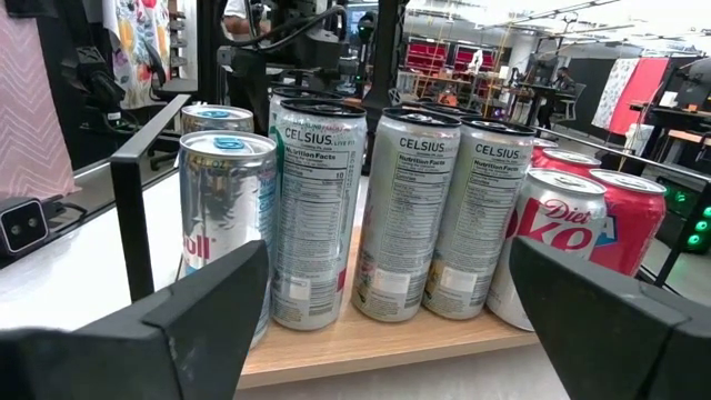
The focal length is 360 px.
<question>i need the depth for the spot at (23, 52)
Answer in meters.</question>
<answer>It's about 2.047 m away.</answer>
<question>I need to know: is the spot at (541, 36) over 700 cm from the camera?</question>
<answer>No</answer>
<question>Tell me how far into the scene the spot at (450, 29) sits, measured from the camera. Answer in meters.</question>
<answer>Somewhere near 3.888 m.</answer>
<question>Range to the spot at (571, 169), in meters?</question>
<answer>The spot at (571, 169) sits about 0.352 m away.</answer>
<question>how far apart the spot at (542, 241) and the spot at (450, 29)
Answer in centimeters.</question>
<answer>418.9 cm</answer>
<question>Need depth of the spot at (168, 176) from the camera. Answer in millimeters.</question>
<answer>Maybe 598 mm.</answer>
